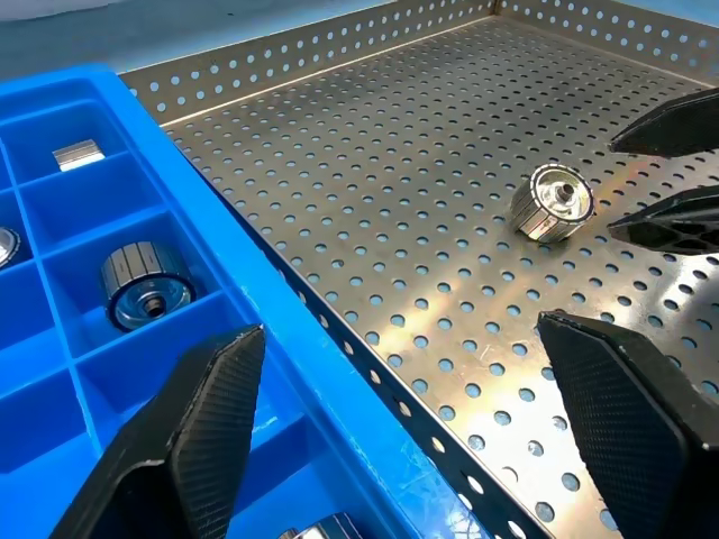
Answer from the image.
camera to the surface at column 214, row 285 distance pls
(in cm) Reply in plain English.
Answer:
About 16.2 centimeters.
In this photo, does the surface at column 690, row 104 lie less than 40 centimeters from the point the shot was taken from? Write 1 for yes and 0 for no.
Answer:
1
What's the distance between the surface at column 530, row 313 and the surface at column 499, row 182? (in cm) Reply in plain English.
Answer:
About 10.7 centimeters.
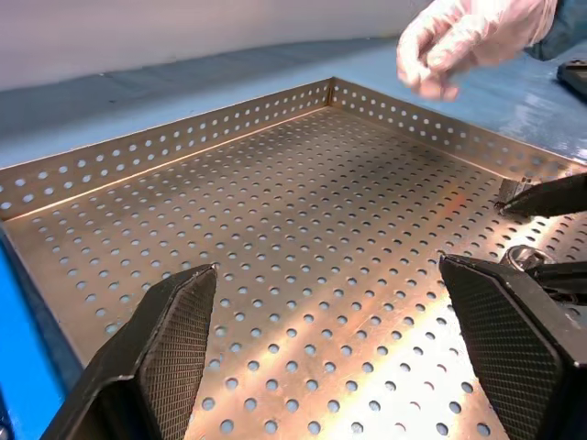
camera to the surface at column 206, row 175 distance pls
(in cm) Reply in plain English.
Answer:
About 34.3 centimeters.
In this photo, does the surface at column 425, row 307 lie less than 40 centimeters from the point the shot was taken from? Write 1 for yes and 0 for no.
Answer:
1
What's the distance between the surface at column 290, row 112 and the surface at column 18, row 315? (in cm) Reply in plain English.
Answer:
About 36.9 centimeters.
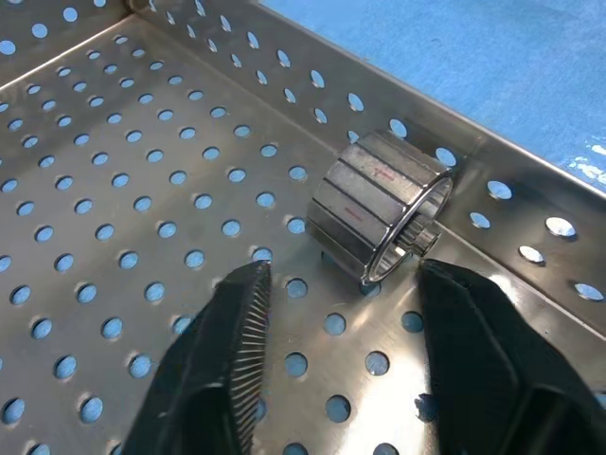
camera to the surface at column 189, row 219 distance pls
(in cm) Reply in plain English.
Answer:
About 11.9 centimeters.
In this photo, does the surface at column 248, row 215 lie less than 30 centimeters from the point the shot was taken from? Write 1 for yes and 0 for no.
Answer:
1
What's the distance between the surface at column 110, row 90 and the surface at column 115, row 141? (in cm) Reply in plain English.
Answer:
About 2.9 centimeters.
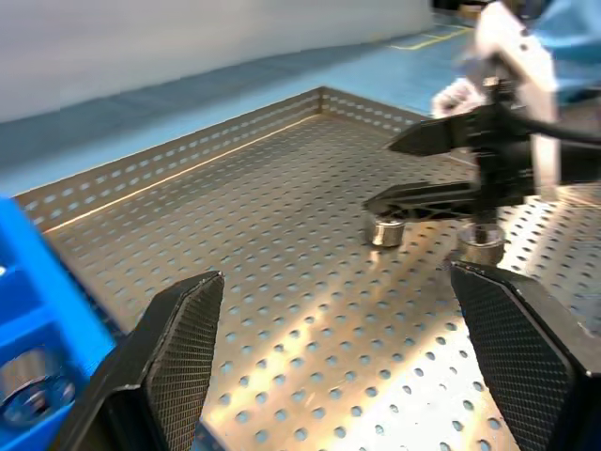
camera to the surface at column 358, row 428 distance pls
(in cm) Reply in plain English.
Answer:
About 19.6 centimeters.
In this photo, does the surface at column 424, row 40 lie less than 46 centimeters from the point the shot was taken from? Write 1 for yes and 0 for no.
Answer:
0
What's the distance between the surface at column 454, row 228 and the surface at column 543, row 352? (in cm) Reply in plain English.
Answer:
About 28.6 centimeters.
